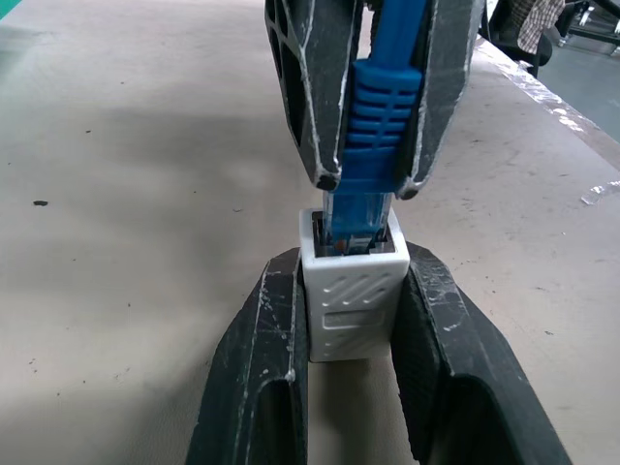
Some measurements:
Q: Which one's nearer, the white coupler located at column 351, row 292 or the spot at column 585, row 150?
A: white coupler located at column 351, row 292
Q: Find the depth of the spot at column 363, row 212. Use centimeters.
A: 7.2
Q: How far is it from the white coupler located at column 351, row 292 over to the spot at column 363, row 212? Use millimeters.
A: 17
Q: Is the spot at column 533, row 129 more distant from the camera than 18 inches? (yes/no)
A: no
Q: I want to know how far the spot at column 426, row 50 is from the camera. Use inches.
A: 2.2
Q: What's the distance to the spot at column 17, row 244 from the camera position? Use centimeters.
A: 10.2
